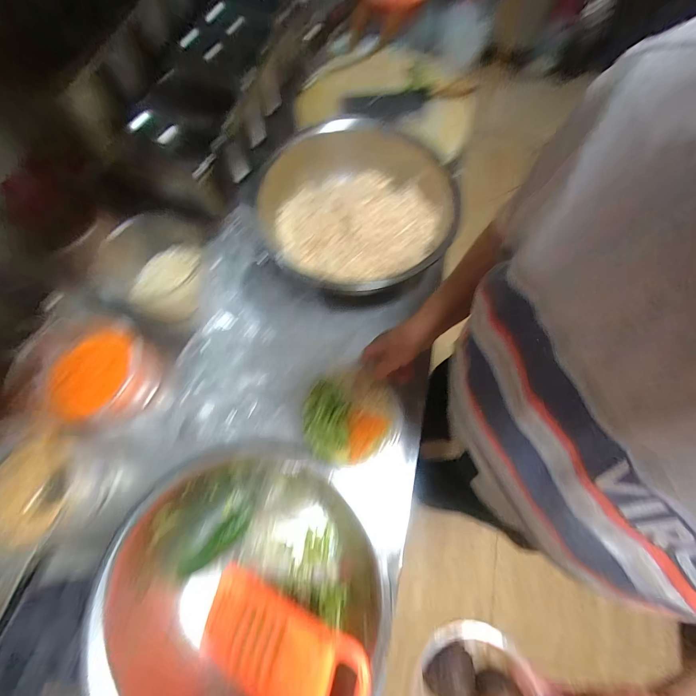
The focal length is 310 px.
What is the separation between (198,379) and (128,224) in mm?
322

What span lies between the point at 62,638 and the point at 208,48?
1.07 m

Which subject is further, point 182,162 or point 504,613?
point 504,613

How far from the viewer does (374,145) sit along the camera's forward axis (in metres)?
0.70

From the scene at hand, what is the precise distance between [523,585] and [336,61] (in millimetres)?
2037

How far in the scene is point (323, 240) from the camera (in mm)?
606

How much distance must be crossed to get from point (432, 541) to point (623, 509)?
4.661ft

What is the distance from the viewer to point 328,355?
56.8 cm

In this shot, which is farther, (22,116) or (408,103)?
(408,103)

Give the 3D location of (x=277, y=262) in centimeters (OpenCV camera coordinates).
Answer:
(-11.3, -13.8, 50.7)

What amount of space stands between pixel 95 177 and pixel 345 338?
54.8 cm

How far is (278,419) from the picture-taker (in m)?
0.53

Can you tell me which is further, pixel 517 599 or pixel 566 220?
pixel 517 599

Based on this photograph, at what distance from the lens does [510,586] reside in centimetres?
134.9

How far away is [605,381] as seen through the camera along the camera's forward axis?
0.654ft

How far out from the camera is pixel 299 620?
0.38m

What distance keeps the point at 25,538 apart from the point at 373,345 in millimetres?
575

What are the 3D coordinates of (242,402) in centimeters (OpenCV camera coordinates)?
(-17.3, 8.8, 51.3)

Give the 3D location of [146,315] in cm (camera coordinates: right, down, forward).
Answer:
(-35.8, -5.8, 55.7)

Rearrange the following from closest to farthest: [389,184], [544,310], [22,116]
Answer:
[544,310], [22,116], [389,184]

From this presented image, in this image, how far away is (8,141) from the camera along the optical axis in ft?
1.66

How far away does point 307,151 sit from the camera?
0.67 metres

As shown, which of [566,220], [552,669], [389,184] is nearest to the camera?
[566,220]
